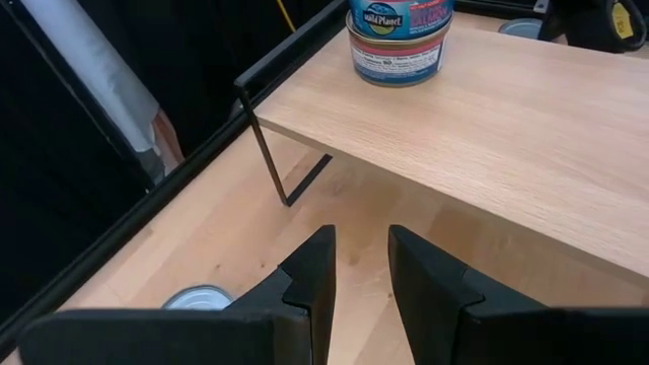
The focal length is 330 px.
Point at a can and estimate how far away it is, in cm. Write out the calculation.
Pixel: (392, 62)
Edges: (351, 49), (442, 53)
Span in pixels = √((442 - 351)² + (53 - 49)²) = 91 px
Actual span ≈ 7.6 cm
Depth = focal length × actual span / span in pixels = 330 × 7.6 / 91 = 27.6 cm
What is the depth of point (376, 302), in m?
0.33
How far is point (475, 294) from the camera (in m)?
0.06
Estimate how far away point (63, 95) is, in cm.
110.1
